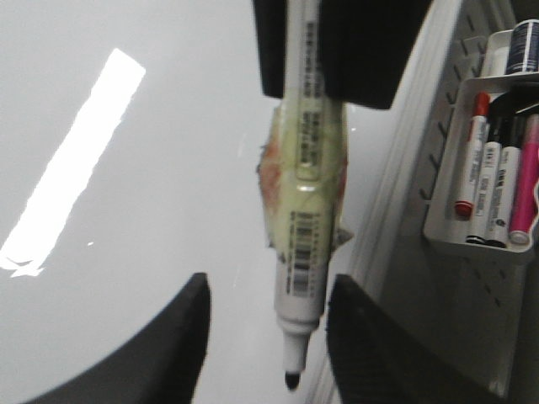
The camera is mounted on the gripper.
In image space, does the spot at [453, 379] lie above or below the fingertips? Below.
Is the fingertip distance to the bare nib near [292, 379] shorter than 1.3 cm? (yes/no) No.
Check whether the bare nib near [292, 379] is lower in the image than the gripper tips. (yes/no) Yes.
